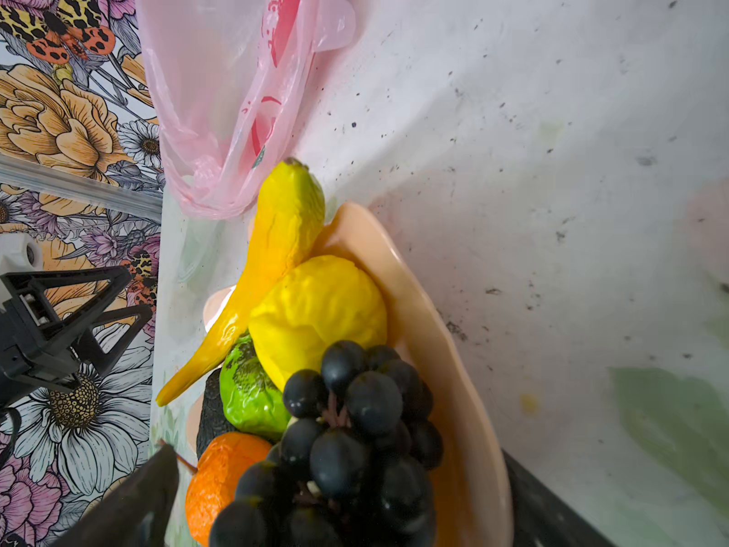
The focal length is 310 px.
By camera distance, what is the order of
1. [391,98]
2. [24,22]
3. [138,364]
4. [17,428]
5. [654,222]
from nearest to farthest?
1. [654,222]
2. [391,98]
3. [17,428]
4. [24,22]
5. [138,364]

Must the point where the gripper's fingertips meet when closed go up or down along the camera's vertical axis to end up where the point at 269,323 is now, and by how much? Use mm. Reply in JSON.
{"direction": "up", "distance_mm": 35}

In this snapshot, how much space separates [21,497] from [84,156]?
2.076 ft

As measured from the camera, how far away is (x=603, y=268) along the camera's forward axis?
0.132 meters

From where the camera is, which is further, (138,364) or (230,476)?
(138,364)

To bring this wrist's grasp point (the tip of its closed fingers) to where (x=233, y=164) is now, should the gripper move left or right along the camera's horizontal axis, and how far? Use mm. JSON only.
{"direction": "left", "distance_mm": 109}

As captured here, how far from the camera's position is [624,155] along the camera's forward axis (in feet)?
0.440

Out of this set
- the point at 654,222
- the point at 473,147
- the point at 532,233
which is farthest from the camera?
the point at 473,147

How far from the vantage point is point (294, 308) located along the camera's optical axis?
0.416 ft

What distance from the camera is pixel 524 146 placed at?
0.159 metres

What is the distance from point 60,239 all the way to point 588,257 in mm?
911

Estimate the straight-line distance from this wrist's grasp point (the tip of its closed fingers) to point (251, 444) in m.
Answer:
0.079

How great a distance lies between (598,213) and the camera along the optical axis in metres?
0.136

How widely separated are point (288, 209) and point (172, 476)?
105 mm

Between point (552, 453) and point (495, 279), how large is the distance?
7.2 centimetres

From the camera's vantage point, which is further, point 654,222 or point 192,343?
point 192,343

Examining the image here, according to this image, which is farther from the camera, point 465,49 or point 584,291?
point 465,49

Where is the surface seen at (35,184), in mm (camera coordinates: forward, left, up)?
(608, 733, 187)

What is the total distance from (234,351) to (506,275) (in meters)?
0.151

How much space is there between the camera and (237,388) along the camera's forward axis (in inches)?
6.34

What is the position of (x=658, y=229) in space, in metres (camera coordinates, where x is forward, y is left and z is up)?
(0.124, -0.103, 0.014)

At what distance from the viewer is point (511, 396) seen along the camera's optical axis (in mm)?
145

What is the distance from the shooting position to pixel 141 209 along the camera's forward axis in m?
0.753

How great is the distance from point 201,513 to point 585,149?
228 millimetres

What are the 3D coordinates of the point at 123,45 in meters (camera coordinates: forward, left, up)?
(0.462, 0.384, 0.338)

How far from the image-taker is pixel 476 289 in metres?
0.164

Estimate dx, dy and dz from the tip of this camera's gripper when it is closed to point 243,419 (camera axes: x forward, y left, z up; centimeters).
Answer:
(6.6, 5.4, -1.9)
